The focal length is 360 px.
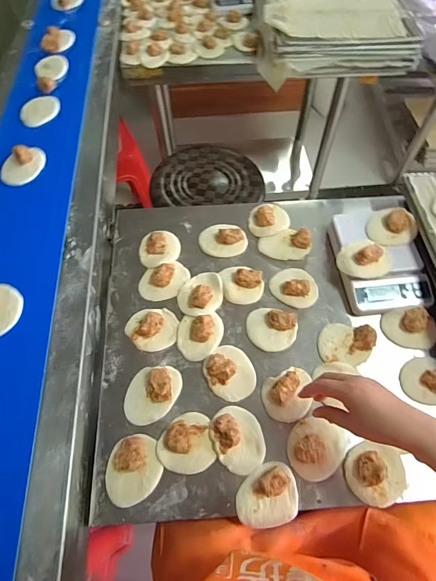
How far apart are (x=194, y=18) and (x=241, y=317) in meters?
1.076

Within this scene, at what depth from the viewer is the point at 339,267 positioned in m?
0.698

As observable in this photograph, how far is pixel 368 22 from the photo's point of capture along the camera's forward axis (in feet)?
3.368

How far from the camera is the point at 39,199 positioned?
30.20 inches

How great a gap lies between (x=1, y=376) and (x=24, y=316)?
104mm

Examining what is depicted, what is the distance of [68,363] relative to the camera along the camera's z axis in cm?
58.7

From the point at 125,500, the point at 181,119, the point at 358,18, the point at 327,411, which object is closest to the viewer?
the point at 327,411

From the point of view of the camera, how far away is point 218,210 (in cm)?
81.0

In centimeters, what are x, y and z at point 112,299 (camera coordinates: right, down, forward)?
(-20.5, 1.8, 69.9)

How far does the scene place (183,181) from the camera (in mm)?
1040

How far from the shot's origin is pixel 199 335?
24.92 inches

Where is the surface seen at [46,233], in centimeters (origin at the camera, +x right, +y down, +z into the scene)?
(-34.2, -11.3, 72.1)

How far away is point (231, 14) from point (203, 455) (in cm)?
133.4

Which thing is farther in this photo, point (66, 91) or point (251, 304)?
point (66, 91)

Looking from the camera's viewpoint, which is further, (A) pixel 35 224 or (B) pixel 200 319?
(A) pixel 35 224

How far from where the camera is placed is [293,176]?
193.6 cm

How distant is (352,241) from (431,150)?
1.492 metres

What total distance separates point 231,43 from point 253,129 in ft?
2.446

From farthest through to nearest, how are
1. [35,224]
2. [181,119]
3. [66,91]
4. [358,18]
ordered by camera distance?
[181,119], [358,18], [66,91], [35,224]

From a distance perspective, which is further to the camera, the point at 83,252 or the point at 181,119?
the point at 181,119

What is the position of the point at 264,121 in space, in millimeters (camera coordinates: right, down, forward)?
(240, -862, 1834)

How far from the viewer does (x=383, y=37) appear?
0.980m

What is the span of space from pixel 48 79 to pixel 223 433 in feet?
3.212
